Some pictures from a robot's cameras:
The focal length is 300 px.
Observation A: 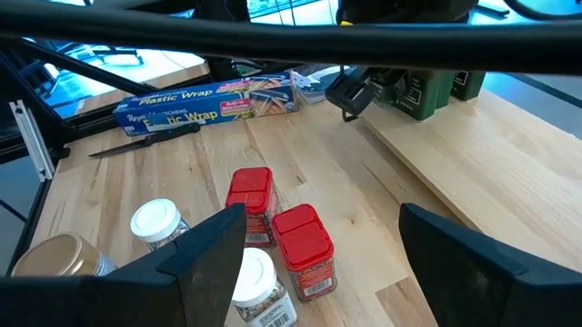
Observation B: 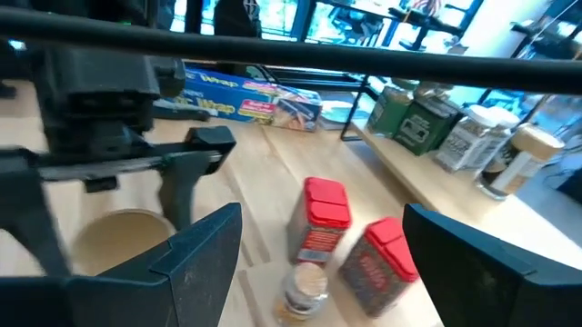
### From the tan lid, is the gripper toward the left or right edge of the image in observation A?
right

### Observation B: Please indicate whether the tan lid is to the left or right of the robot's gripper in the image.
right

